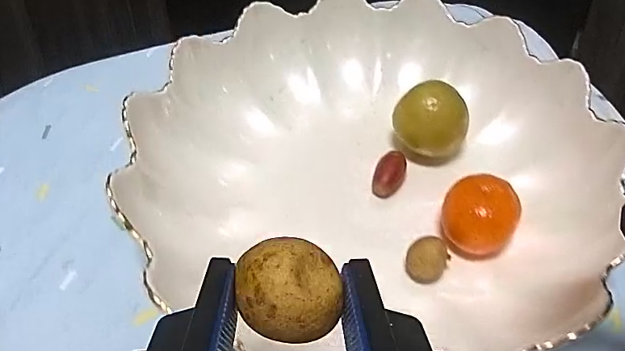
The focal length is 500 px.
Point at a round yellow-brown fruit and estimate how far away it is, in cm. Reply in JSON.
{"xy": [287, 298], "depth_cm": 10.4}
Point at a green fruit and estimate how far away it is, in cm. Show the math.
Position in the image: (429, 117)
Endpoints: (430, 80), (430, 162)
Apparent span = 162 - 80 = 82 px
True span: about 5.0 cm
Depth = focal length * true span / apparent span = 500 * 5.0 / 82 = 30.5 cm
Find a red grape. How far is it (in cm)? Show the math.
Position in the image: (388, 173)
Endpoints: (381, 198), (397, 152)
Apparent span = sqrt((397 - 381)^2 + (198 - 152)^2) = 49 px
True span: about 3.0 cm
Depth = focal length * true span / apparent span = 500 * 3.0 / 49 = 30.6 cm
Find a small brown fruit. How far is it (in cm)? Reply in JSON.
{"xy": [426, 258], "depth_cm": 23.9}
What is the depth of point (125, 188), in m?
0.229
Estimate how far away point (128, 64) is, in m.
0.413
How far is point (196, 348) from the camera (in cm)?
8.4
